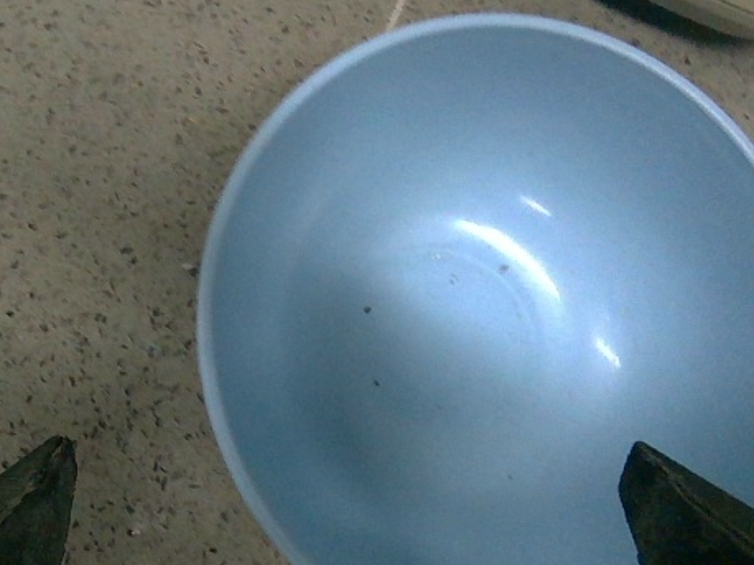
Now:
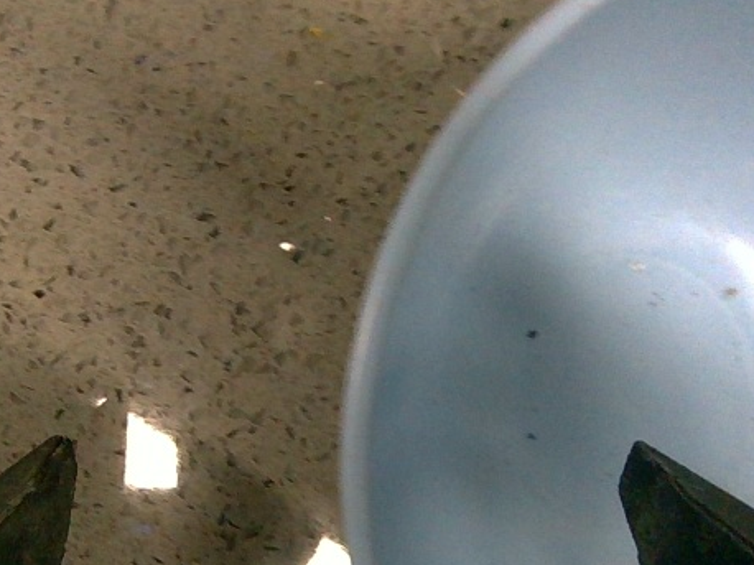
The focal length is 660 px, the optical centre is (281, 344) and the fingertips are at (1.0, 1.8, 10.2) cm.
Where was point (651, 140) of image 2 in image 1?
[418, 168]
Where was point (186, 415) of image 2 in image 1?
[123, 392]
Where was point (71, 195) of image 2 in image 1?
[30, 243]
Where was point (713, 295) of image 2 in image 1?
[493, 271]
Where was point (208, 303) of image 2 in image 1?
[132, 310]
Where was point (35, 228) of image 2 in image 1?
[5, 268]
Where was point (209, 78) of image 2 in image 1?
[122, 157]
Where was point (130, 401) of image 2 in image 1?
[81, 384]
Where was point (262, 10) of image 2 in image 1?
[155, 110]
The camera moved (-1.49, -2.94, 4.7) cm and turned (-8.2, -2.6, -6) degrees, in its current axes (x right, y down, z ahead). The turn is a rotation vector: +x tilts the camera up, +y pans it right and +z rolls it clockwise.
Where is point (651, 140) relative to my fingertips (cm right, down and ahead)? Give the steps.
In image 1: (418, 168)
Lens distortion: small
With the camera's turn undone = (418, 168) rotated by (8.2, 2.6, 6) degrees = (481, 78)
Shift in x = 481 - 651 = -170 px
Pixels from centre = 481 - 281 = 200 px
Depth = (focal length * move right - pixels from centre * move ahead) / shift = (660 * (-1.49) - 200 * 4.7) / (-170) = (-983.4 - 940) / (-170) = -1923.4 / (-170) = 11.3 cm
Right of the camera = (x - centre x) * depth / focal length = (651 - 281) * 11.3 / 660 = 6.3 cm
Down from the camera = (y - centre y) * depth / focal length = (140 - 344) * 11.3 / 660 = -3.5 cm
Offset = (right, down, depth) - fingertips = (6.3, -3.5, 11.3) - (1.0, 1.8, 10.2) = (5.3, -5.3, 1.1) cm
Between the fingers? no
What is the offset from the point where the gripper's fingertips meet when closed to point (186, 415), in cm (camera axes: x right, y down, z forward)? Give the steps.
In image 1: (123, 392)
Lens distortion: small
With the camera's turn undone = (123, 392) rotated by (8.2, 2.6, 6) degrees = (155, 282)
Shift in y = 282 - 415 = -133 px
Pixels from centre = 282 - 344 = -62 px
Depth = (focal length * move down - pixels from centre * move ahead) / shift = (660 * (-2.94) - (-62) * 4.7) / (-133) = (-1940.4 - (-291.4)) / (-133) = -1649 / (-133) = 12.4 cm
Right of the camera = (x - centre x) * depth / focal length = (186 - 281) * 12.4 / 660 = -1.8 cm
Down from the camera = (y - centre y) * depth / focal length = (415 - 344) * 12.4 / 660 = 1.3 cm
Offset = (right, down, depth) - fingertips = (-1.8, 1.3, 12.4) - (1.0, 1.8, 10.2) = (-2.8, -0.5, 2.2) cm
Between the fingers? no
